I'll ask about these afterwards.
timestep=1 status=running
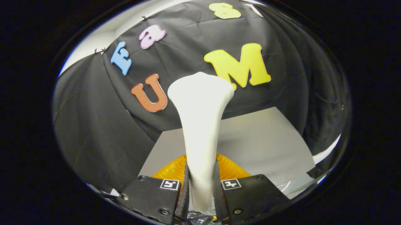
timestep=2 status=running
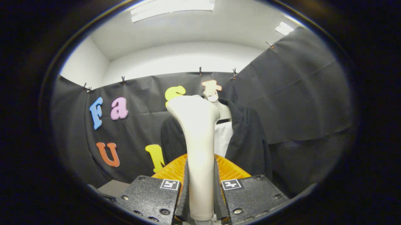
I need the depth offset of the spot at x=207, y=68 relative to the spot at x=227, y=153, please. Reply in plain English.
Relative to the spot at x=227, y=153, the spot at x=207, y=68 is further back by 75.0 cm.

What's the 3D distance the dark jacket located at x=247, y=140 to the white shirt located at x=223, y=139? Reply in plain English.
The white shirt located at x=223, y=139 lies at a distance from the dark jacket located at x=247, y=140 of about 9.0 cm.

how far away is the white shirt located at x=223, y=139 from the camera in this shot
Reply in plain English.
The white shirt located at x=223, y=139 lies at roughly 32.0 cm from the camera.

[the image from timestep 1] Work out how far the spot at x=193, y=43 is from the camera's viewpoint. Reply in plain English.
The spot at x=193, y=43 appears at a camera distance of 43.1 cm.

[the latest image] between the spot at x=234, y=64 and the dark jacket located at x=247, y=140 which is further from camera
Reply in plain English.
Of the spot at x=234, y=64 and the dark jacket located at x=247, y=140, the more distant from the viewpoint is the spot at x=234, y=64.

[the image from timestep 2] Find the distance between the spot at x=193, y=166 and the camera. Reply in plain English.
The distance from the camera to the spot at x=193, y=166 comes out to 10.0 cm.

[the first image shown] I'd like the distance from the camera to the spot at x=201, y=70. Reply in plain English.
The spot at x=201, y=70 sits 53.5 cm from the camera.

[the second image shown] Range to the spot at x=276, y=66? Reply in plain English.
From the lens, the spot at x=276, y=66 is about 45.3 cm away.

